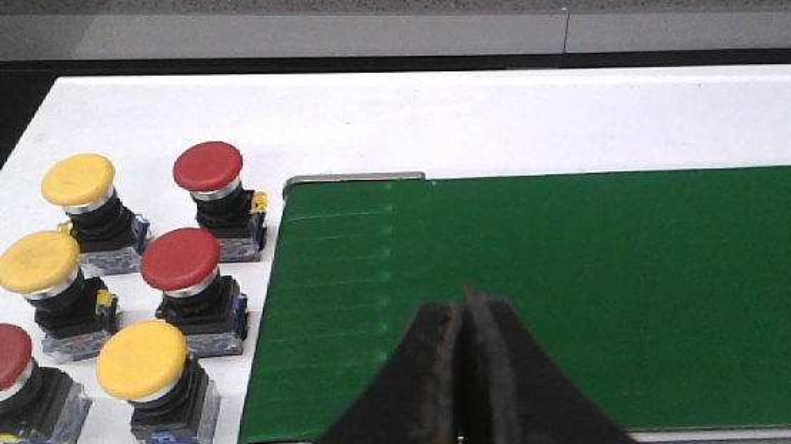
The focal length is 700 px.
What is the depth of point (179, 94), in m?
0.55
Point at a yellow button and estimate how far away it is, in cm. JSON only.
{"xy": [140, 360], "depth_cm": 31.0}
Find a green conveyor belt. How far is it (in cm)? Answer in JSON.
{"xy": [700, 296], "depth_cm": 33.3}
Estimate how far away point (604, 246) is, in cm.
35.6
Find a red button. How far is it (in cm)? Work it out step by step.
Location: (207, 166)
Endpoints: (174, 167), (242, 167)
Span in pixels = 242 - 174 = 68 px
True span ≈ 3.7 cm
Depth = focal length · true span / span in pixels = 700 · 3.7 / 68 = 38.1 cm
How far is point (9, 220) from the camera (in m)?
0.47
